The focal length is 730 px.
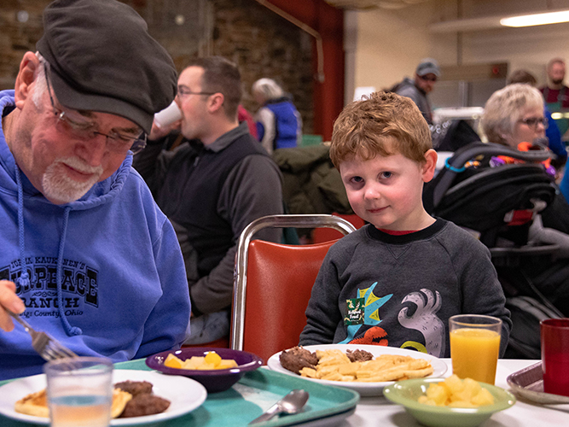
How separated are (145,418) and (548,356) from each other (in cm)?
57

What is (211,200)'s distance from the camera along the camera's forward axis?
2709mm

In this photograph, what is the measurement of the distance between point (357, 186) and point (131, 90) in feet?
2.37

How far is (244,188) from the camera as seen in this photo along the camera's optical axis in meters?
2.62

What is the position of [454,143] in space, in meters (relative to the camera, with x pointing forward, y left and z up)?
(4.33, -0.97, 0.41)

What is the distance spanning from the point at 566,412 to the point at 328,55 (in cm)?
1012

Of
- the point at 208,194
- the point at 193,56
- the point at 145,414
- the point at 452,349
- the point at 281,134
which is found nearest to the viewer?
the point at 145,414

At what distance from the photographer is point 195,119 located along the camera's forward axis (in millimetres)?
2932

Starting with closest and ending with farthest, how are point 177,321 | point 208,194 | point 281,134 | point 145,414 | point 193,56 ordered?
1. point 145,414
2. point 177,321
3. point 208,194
4. point 281,134
5. point 193,56

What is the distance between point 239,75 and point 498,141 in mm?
1303

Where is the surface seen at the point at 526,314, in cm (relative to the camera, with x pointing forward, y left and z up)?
(256, -81, -34)

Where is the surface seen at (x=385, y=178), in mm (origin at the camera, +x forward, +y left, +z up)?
(1633, -219, 76)

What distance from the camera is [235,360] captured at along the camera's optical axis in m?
1.04

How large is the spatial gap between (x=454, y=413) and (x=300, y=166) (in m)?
3.10

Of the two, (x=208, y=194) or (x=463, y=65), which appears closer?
(x=208, y=194)

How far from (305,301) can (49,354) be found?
87 centimetres

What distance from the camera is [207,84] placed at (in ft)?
9.65

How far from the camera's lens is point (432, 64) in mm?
6977

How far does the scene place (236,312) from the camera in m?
1.72

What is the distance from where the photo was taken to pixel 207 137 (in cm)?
295

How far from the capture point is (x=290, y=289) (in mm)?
1738

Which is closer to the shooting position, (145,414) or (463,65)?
(145,414)

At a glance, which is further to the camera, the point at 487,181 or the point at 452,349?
the point at 487,181
